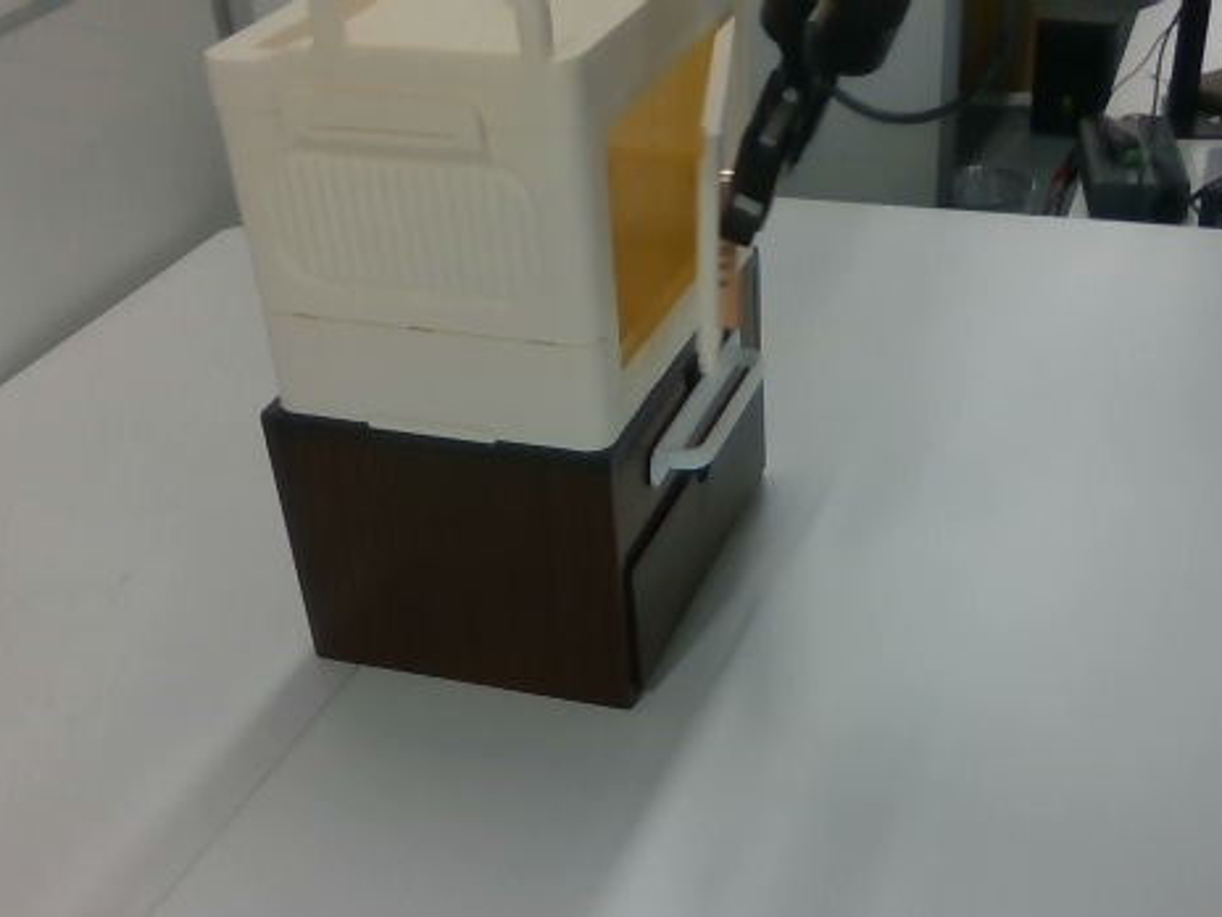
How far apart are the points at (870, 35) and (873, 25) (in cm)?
0.6
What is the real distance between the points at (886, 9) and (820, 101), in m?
0.067
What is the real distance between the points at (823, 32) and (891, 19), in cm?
3.7
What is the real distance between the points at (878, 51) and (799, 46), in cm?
4.4
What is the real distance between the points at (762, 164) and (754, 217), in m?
0.066
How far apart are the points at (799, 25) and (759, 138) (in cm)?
6.1
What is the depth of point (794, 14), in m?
0.858
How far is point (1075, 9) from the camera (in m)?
0.757
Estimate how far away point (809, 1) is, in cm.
84.8
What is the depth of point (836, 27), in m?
0.852
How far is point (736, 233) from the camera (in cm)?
96.6
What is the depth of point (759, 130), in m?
0.875
